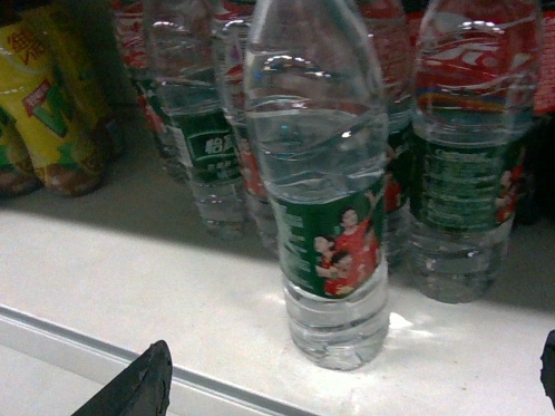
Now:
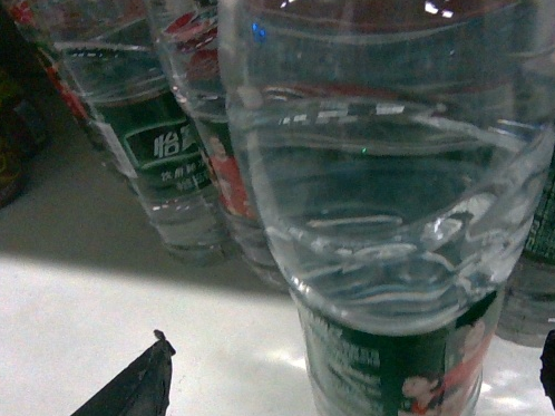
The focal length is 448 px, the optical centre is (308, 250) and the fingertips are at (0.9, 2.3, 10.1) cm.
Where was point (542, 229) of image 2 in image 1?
[434, 204]
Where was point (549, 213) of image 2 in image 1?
[436, 193]
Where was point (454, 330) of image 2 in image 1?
[342, 207]
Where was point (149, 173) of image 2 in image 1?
[201, 164]
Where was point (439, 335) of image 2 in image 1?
[330, 207]
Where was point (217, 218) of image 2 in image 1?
[241, 201]
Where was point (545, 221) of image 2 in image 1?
[434, 199]
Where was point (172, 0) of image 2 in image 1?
[229, 58]
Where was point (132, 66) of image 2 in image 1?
[200, 94]
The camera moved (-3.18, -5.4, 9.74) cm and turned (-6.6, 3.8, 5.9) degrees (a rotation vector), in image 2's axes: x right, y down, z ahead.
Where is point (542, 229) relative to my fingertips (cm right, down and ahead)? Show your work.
Match in image 1: (434, 204)
Lens distortion: small
Without the rotation = (434, 204) rotated by (6.6, -3.8, -5.9) degrees = (397, 141)
Shift in x = 397 - 542 = -145 px
Pixels from centre = 397 - 308 = 89 px
Depth = (focal length · move right - pixels from centre · move ahead) / shift = (448 · (-3.18) - 89 · 9.74) / (-145) = (-1424.64 - 866.86) / (-145) = -2291.5 / (-145) = 15.8 cm
Right of the camera = (x - centre x) · depth / focal length = (542 - 308) · 15.8 / 448 = 8.3 cm
Down from the camera = (y - centre y) · depth / focal length = (229 - 250) · 15.8 / 448 = -0.7 cm
From the fingertips = (right, down, depth) - fingertips = (8.3, -0.7, 15.8) - (0.9, 2.3, 10.1) = (7.4, -3.0, 5.7) cm
Between the fingers? no
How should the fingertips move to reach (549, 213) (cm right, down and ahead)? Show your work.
Match in image 1: (436, 193)
Lens distortion: small
Without the rotation = (436, 193) rotated by (6.6, -3.8, -5.9) degrees = (398, 129)
Shift in x = 398 - 549 = -151 px
Pixels from centre = 398 - 308 = 90 px
Depth = (focal length · move right - pixels from centre · move ahead) / shift = (448 · (-3.18) - 90 · 9.74) / (-151) = (-1424.64 - 876.6) / (-151) = -2301.24 / (-151) = 15.2 cm
Right of the camera = (x - centre x) · depth / focal length = (549 - 308) · 15.2 / 448 = 8.2 cm
Down from the camera = (y - centre y) · depth / focal length = (213 - 250) · 15.2 / 448 = -1.3 cm
From the fingertips = (right, down, depth) - fingertips = (8.2, -1.3, 15.2) - (0.9, 2.3, 10.1) = (7.3, -3.6, 5.1) cm
Between the fingers? no
